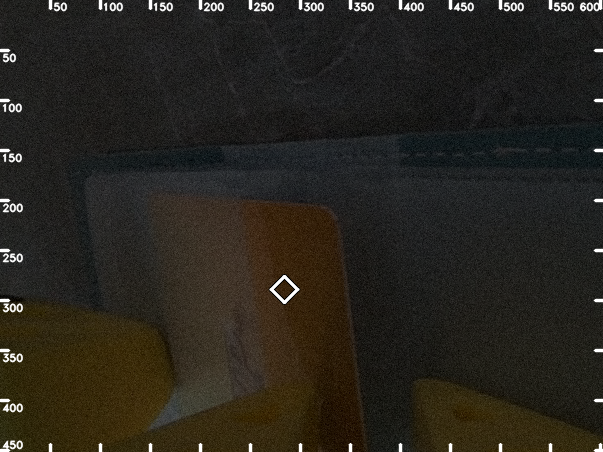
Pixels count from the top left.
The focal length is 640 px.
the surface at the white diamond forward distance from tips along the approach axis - 16 millimetres
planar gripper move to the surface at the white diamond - 13 millimetres left and 10 millimetres up
